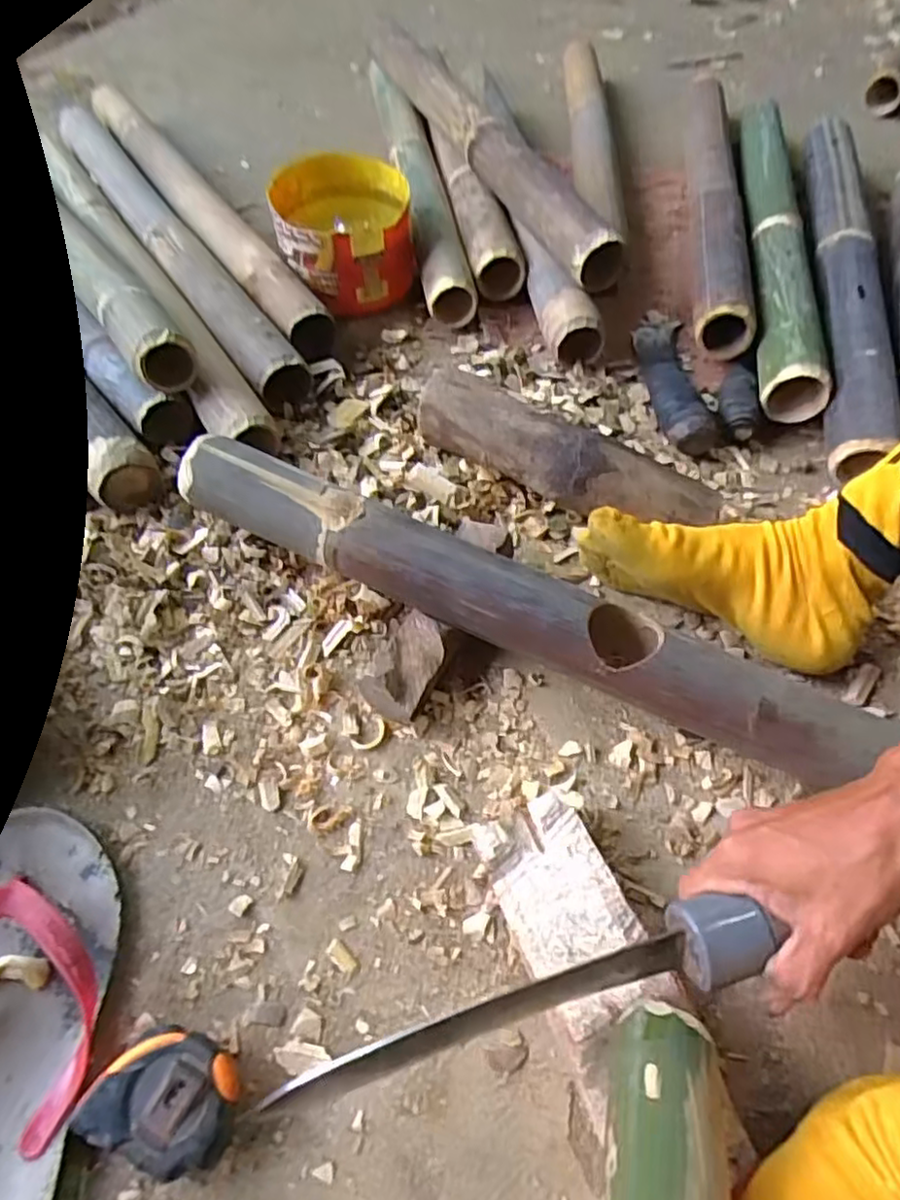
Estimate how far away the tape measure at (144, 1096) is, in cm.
35.0
